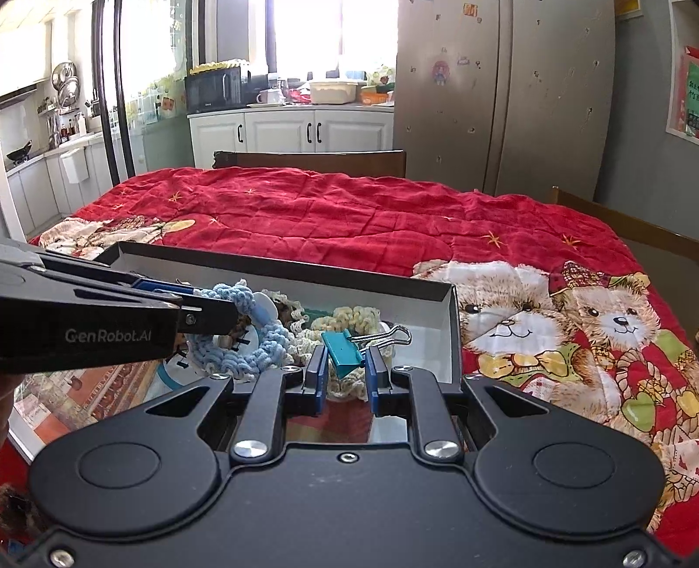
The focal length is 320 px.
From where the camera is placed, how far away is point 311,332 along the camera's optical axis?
0.648ft

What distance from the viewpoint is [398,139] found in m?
1.216

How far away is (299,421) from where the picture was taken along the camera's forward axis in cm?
16.5

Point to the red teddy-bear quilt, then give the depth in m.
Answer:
[350,219], 0.382 m

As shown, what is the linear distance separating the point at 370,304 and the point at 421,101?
1.146 meters

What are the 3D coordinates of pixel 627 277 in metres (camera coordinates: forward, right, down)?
(0.271, 0.321, 0.003)

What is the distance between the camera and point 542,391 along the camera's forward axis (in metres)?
0.169

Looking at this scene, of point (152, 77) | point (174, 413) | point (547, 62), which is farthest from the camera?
point (152, 77)

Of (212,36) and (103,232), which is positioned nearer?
(103,232)

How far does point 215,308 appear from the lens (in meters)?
0.147

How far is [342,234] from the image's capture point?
35.4 cm

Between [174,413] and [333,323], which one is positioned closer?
[174,413]

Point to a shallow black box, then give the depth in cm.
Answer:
[306, 273], 23.8 cm

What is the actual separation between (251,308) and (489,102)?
1238 millimetres

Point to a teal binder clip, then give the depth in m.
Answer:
(343, 350), 0.150 m

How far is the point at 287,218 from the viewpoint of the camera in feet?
1.281

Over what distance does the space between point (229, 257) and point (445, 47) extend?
119.0 centimetres

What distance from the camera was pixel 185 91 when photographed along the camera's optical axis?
1.696 m

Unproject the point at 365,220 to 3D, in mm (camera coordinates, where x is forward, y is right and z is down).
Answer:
(380, 21, -63)

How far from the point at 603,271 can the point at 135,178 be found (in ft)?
2.706
